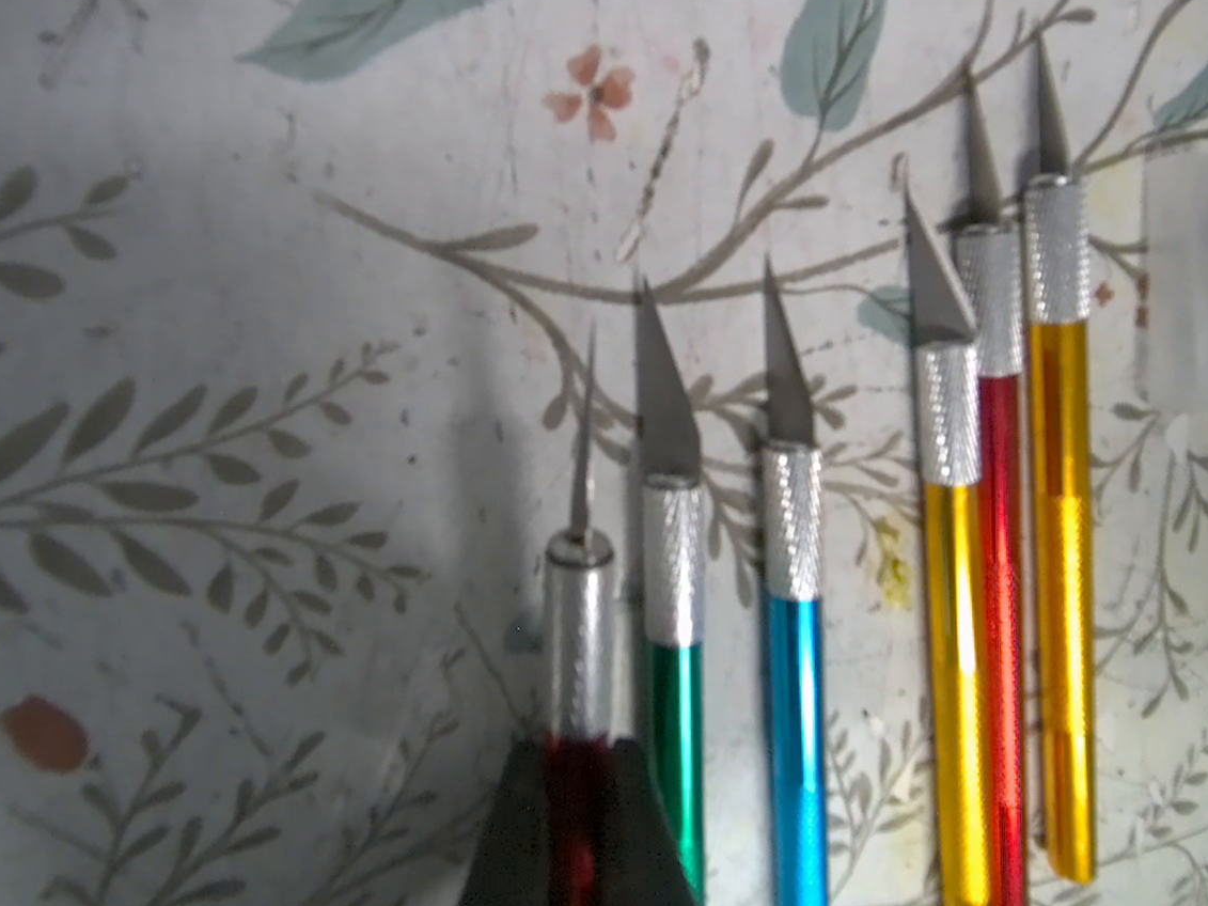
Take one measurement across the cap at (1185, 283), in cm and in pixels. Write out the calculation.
Real size ≈ 4.3 cm
Edges: (1178, 152), (1193, 413)
Apparent size = √((1193 − 1178)² + (413 − 152)²) = 261 px
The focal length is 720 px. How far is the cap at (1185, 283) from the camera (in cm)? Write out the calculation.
Depth = focal length × real size / apparent size = 720 × 4.3 / 261 = 11.9 cm
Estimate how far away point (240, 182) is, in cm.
7.8
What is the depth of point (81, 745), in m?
0.08
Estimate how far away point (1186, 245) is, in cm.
12.2
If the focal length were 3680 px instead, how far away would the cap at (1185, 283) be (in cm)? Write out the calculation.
Depth = focal length × real size / apparent size = 3680 × 4.3 / 261 = 60.6 cm
